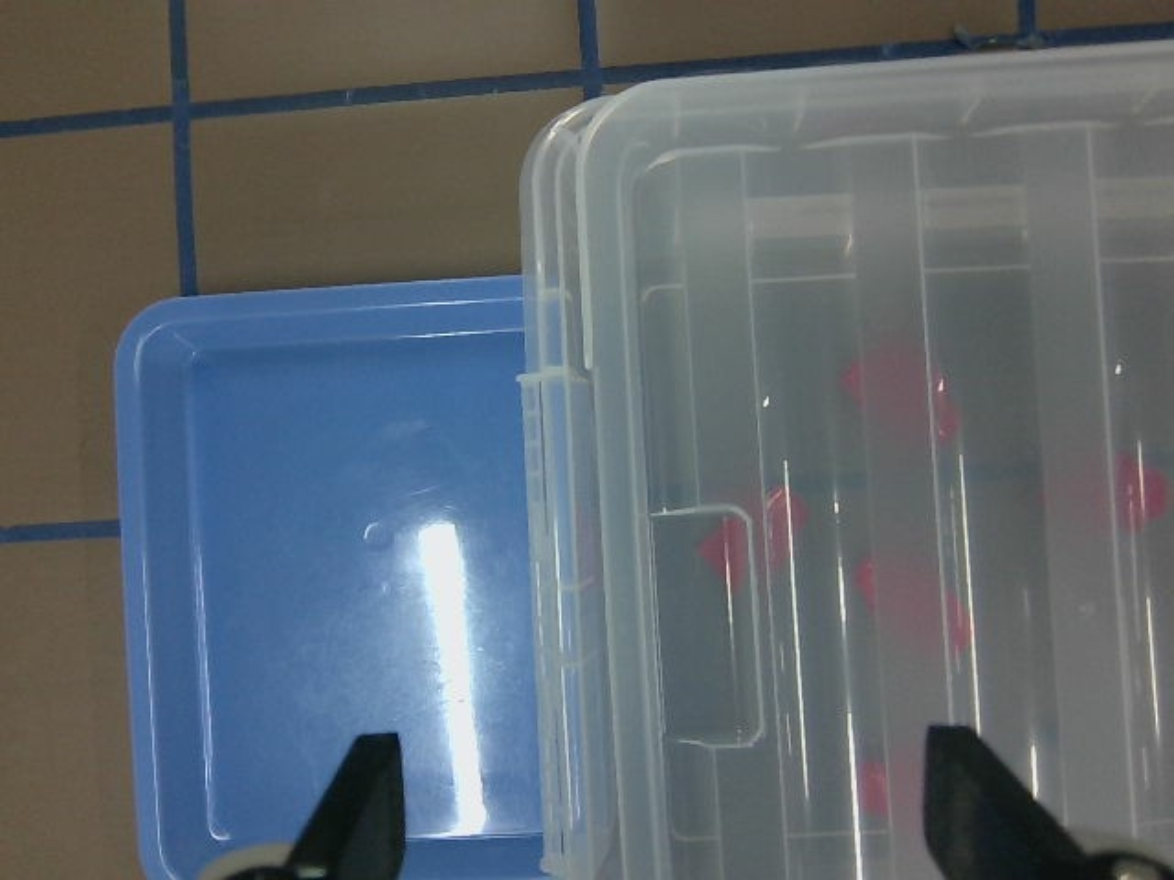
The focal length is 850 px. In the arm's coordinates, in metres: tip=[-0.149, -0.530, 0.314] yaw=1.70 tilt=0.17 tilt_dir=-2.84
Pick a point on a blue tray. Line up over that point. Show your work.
Blue tray: at (323, 481)
Going straight down, the gripper lands at: (638, 576)
Gap right in the picture: about -0.178 m
Gap up in the picture: about 0.057 m
Picture right, in the arm's axes = (cos(yaw), sin(yaw)) = (cos(1.70), sin(1.70)) = (-0.129, 0.992)
Picture up, in the arm's axes = (-sin(yaw), cos(yaw)) = (-0.992, -0.129)
Move = gap right * picture right + gap up * picture up = -0.178 * (-0.129, 0.992) + 0.057 * (-0.992, -0.129) = (-0.034, -0.184) m
Goal = tip + move = (-0.149, -0.530) + (-0.034, -0.184) = (-0.183, -0.714) m
Distance to move = sqrt((-0.034)^2 + (-0.184)^2) = 0.187 m
Lined up to begin with (within 0.02 m)? 0.187 >= 0.02, so no
